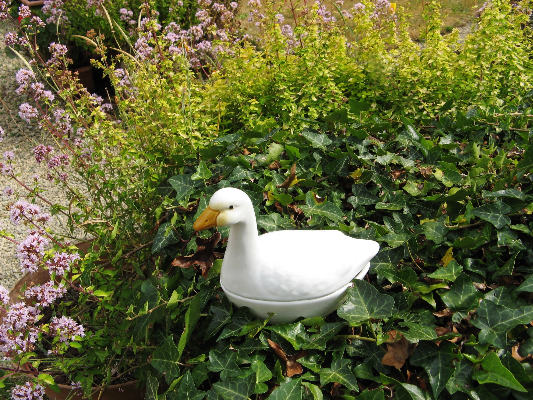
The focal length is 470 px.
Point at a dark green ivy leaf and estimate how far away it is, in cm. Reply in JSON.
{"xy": [365, 303], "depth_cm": 61.3}
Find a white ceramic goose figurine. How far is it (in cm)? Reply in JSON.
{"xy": [283, 263], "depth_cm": 58.1}
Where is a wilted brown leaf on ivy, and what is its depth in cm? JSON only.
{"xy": [200, 255], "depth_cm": 69.5}
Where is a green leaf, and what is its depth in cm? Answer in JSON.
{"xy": [189, 322], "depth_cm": 61.0}
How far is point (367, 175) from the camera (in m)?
0.789
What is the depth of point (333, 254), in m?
0.597
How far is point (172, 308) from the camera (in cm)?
64.6
